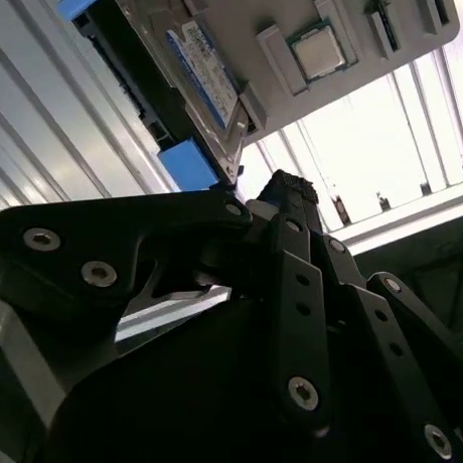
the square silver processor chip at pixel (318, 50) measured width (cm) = 3.1
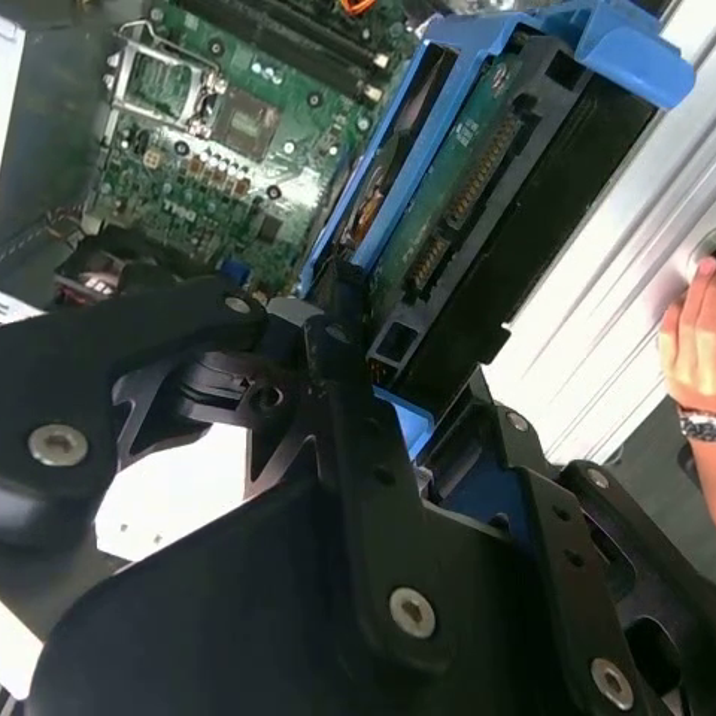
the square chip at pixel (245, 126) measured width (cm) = 4.2
